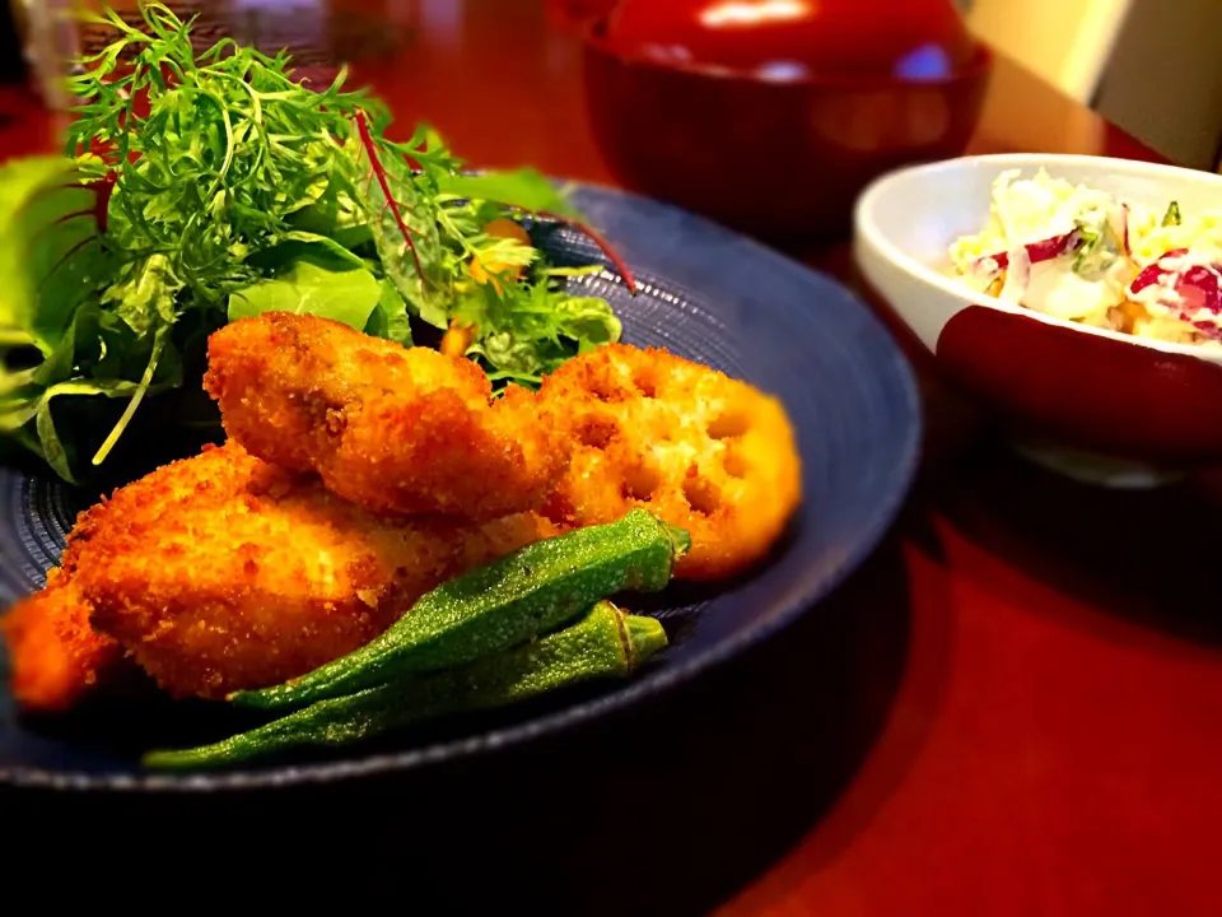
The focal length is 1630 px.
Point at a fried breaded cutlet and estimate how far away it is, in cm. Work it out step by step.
Pixel: (259, 571)
Edge pixels: (75, 582), (553, 533)
Span in pixels = √((553 − 75)² + (582 − 533)²) = 481 px
Actual span ≈ 8.7 cm
Depth = focal length × actual span / span in pixels = 1630 × 8.7 / 481 = 29.5 cm
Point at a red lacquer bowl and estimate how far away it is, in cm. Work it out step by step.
Pixel: (772, 131)
Edge pixels: (592, 127), (970, 135)
Span in pixels = √((970 − 592)² + (135 − 127)²) = 378 px
Actual span ≈ 10.3 cm
Depth = focal length × actual span / span in pixels = 1630 × 10.3 / 378 = 44.4 cm
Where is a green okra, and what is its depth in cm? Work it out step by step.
Pixel: (446, 690)
Edge pixels: (144, 763), (663, 633)
Span in pixels = √((663 − 144)² + (763 − 633)²) = 535 px
Actual span ≈ 9.6 cm
Depth = focal length × actual span / span in pixels = 1630 × 9.6 / 535 = 29.2 cm
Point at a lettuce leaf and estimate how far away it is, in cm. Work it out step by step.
Pixel: (313, 293)
Edge pixels: (229, 297), (381, 289)
Span in pixels = √((381 − 229)² + (297 − 289)²) = 152 px
Actual span ≈ 3.5 cm
Depth = focal length × actual span / span in pixels = 1630 × 3.5 / 152 = 37.5 cm
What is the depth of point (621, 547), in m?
0.303
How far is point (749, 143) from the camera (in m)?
0.440
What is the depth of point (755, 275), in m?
0.401
